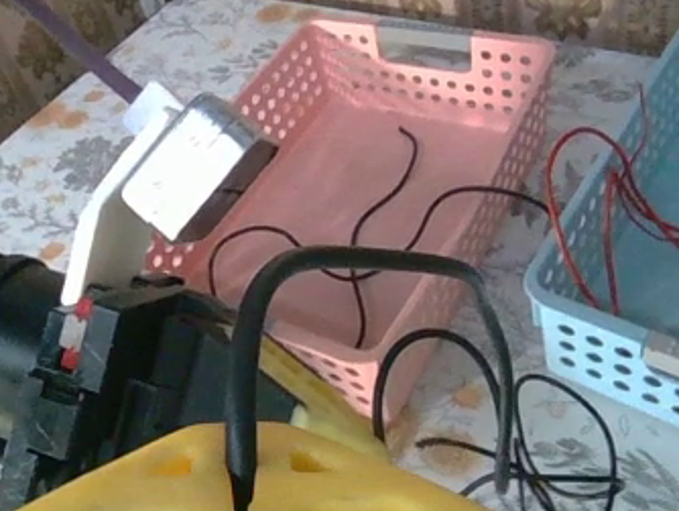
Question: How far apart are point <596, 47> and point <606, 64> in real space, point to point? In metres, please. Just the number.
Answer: 0.054

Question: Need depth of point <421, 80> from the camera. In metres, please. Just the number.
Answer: 0.639

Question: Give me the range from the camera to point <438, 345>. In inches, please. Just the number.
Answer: 20.4

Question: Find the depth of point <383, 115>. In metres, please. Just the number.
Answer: 0.674

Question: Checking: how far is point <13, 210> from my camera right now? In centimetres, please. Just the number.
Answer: 69.0

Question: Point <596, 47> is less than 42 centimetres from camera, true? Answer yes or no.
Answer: no

